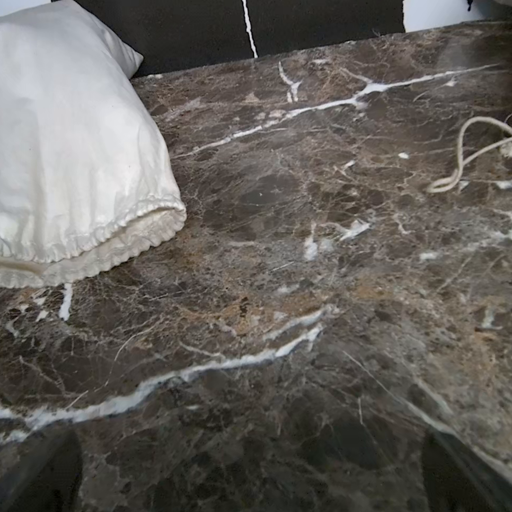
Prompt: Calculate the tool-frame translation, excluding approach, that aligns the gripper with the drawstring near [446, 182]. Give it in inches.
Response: 4.9 in to the right; 0.8 in up.

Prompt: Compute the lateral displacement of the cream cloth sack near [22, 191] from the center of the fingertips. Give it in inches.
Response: 5.4 in to the left.

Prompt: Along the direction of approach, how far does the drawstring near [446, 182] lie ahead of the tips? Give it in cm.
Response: 15.6 cm.

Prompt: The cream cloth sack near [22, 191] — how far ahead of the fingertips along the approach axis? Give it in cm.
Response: 14.5 cm.

